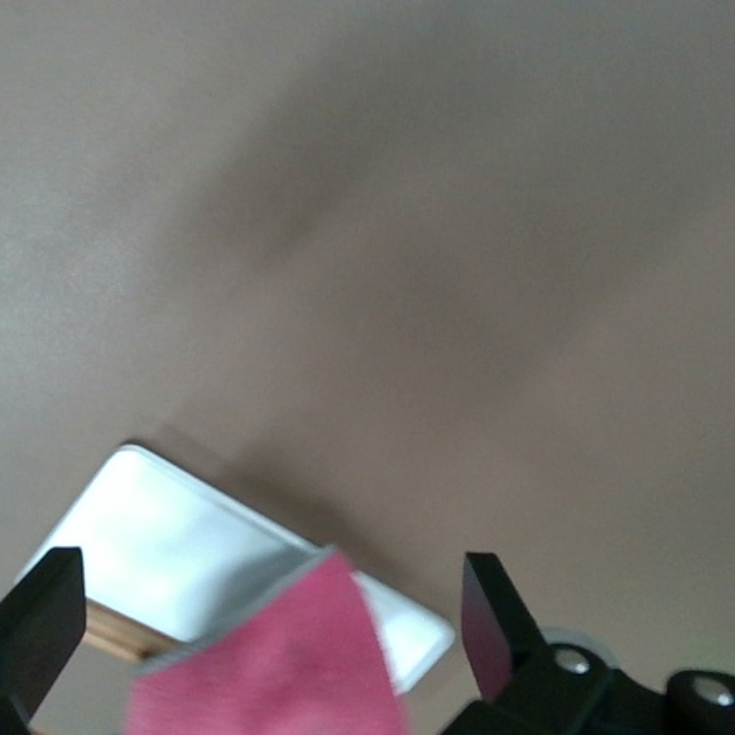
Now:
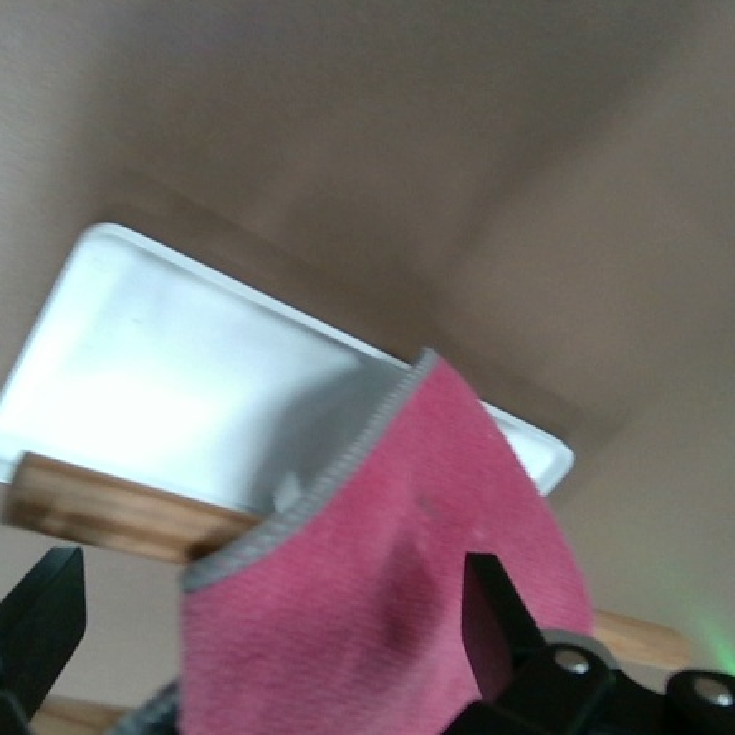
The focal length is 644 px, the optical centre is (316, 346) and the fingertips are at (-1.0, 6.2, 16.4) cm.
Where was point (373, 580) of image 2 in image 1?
[244, 690]
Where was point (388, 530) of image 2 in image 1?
[261, 661]
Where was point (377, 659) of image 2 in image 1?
out of view
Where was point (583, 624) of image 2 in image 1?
out of view
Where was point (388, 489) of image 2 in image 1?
[268, 635]
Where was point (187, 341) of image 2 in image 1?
[172, 522]
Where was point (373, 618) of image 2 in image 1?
[240, 713]
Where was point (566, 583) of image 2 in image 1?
[387, 718]
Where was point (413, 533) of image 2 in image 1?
[279, 667]
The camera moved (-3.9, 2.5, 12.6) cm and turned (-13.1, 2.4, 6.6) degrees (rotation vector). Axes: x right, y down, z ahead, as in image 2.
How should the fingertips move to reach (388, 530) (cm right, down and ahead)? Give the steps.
Same point in image 1: (261, 661)
Lens distortion: small
Corrected for the turn = (261, 661) rotated by (13.1, -2.4, -6.6) degrees = (265, 500)
Disparity in x = 265 − 388 = -123 px
Pixels from centre = 265 − 316 = -51 px
Depth = (focal length × move right − pixels from centre × move ahead) ÷ disparity = (644 × (-3.9) − (-51) × 12.6) ÷ (-123) = (-2511.6 − (-642.6)) ÷ (-123) = -1869 ÷ (-123) = 15.2 cm
Right of the camera = (x − centre x) × depth ÷ focal length = (388 − 316) × 15.2 ÷ 644 = 1.7 cm
Down from the camera = (y − centre y) × depth ÷ focal length = (530 − 346) × 15.2 ÷ 644 = 4.3 cm
From the fingertips = (right, down, depth) − fingertips = (1.7, 4.3, 15.2) − (-1.0, 6.2, 16.4) = (2.7, -1.9, -1.2) cm
Between the fingers? no
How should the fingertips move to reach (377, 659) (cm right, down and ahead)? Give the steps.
Same point in image 1: out of view, so can't triangulate
Estimated depth ≈ 14.9 cm
Right of the camera = (x − centre x) × depth ÷ focal length = (377 − 316) × 14.9 ÷ 644 = 1.4 cm
Down from the camera = (y − centre y) × depth ÷ focal length = (659 − 346) × 14.9 ÷ 644 = 7.2 cm
From the fingertips = (right, down, depth) − fingertips = (1.4, 7.2, 14.9) − (-1.0, 6.2, 16.4) = (2.4, 1.0, -1.5) cm
Between the fingers? maybe
